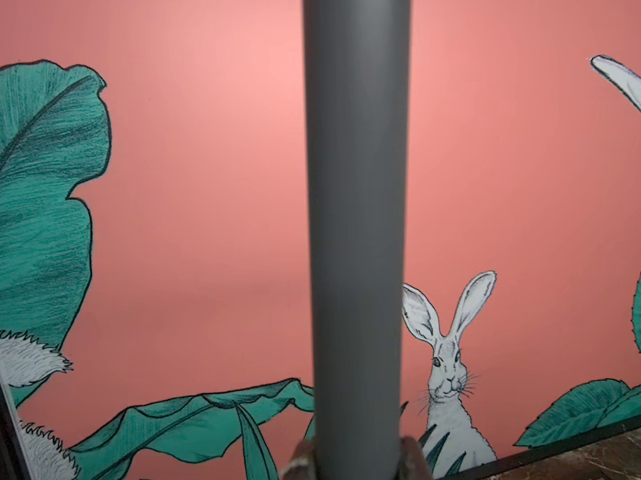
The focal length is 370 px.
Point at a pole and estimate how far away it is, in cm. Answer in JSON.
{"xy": [356, 209], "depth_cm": 6.3}
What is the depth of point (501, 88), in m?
0.491
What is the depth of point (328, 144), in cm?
6.2
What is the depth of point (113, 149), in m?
0.383
